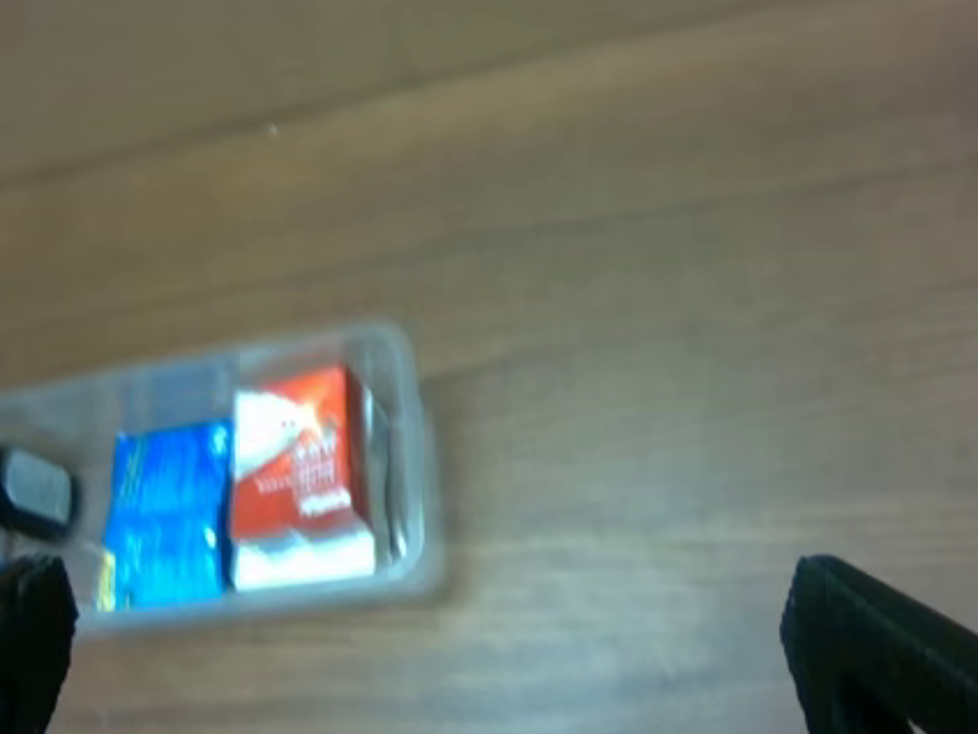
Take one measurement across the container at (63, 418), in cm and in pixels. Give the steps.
Real size ≈ 14.6 cm
Opposite edges: (132, 368), (177, 623)
Apparent size = sqrt((177 - 132)^2 + (623 - 368)^2) = 259 px
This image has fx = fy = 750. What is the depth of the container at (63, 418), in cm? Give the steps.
Depth = focal length * real size / apparent size = 750 * 14.6 / 259 = 42.3 cm
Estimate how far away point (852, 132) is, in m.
0.49
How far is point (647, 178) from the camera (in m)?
0.51
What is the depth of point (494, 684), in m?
0.39
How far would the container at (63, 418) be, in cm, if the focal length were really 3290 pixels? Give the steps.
Depth = focal length * real size / apparent size = 3290 * 14.6 / 259 = 185.5 cm
